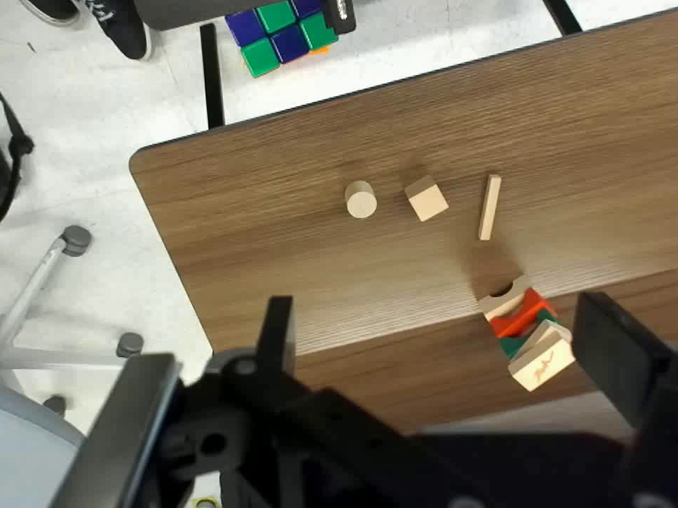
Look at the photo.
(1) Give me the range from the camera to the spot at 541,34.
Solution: 1156 millimeters, roughly.
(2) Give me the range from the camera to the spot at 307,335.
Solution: 619 millimeters, roughly.
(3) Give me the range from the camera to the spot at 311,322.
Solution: 609 millimeters, roughly.
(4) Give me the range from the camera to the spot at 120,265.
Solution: 1394 millimeters, roughly.
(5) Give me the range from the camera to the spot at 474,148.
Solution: 511 millimeters, roughly.
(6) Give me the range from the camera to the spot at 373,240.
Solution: 556 millimeters, roughly.
